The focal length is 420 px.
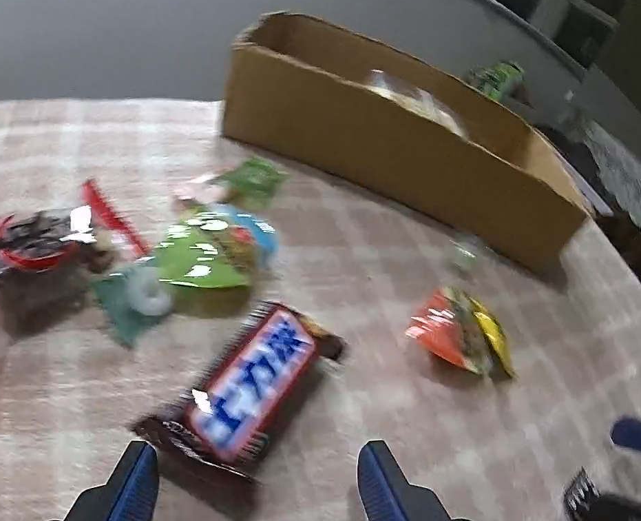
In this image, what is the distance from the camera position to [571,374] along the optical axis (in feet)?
0.732

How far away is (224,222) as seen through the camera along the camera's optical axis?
0.561 feet

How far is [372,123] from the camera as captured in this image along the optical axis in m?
0.235

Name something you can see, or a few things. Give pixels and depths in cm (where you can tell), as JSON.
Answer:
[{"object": "orange packet", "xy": [447, 330], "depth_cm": 17.7}, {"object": "red-ended clear snack packet", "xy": [14, 261]}, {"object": "green packet", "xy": [200, 258], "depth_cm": 15.5}, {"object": "brown chocolate bar", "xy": [251, 389], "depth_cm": 12.2}, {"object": "open cardboard box", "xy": [392, 151], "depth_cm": 24.5}]

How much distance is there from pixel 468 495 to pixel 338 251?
0.130 metres

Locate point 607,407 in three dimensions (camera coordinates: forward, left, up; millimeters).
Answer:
(217, -190, -82)

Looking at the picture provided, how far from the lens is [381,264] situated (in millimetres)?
222

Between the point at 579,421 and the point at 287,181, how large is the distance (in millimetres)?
217

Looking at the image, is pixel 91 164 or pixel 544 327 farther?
pixel 544 327

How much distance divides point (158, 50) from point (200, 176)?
51.3 centimetres

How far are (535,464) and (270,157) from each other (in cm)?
22.3

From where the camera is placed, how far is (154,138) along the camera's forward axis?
0.233 m

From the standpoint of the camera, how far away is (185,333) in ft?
0.488

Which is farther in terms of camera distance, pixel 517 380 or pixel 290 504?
pixel 517 380

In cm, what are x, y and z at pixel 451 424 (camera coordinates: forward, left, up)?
(16.3, -5.7, -6.6)

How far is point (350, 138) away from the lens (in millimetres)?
245

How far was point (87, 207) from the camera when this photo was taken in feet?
0.505

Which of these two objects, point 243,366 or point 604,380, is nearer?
point 243,366
